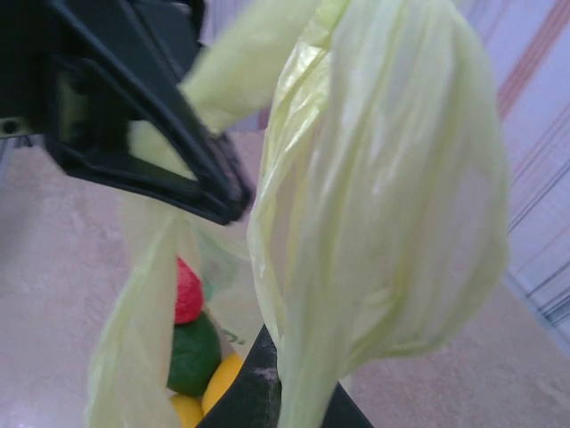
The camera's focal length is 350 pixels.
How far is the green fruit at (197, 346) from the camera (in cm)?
32.9
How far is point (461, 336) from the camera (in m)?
0.460
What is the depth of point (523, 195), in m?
0.535
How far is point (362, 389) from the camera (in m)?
0.396
